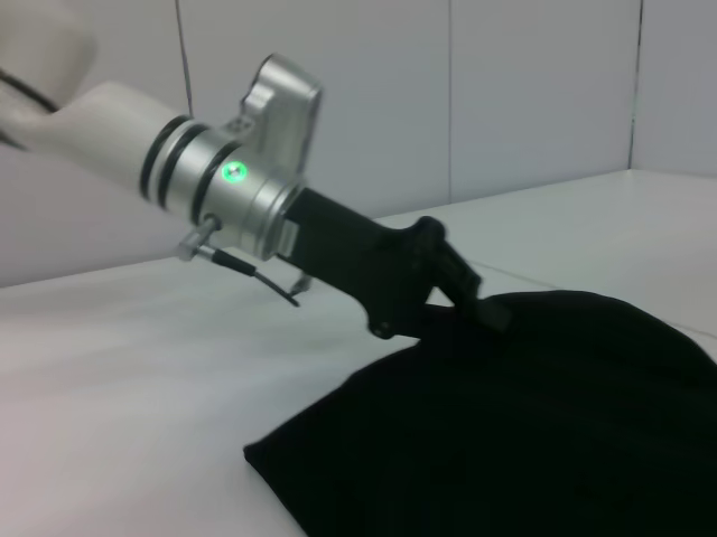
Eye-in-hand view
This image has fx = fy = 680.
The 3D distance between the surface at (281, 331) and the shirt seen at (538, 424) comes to 249 millimetres.
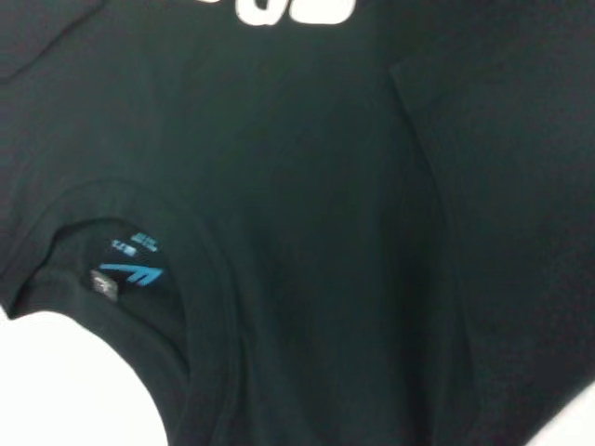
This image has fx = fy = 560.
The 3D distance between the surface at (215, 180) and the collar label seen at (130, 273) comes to 72 millimetres.
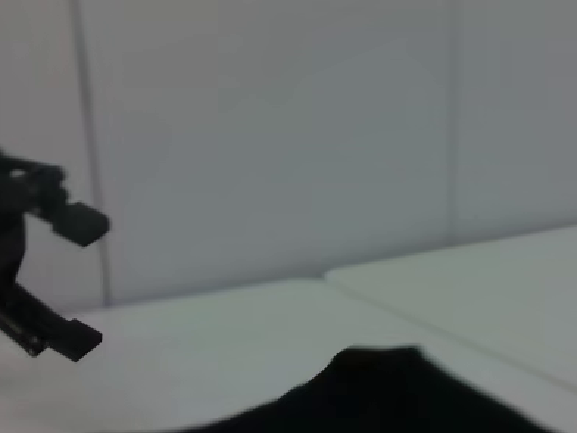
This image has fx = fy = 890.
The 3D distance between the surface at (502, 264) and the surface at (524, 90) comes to 207 millimetres.
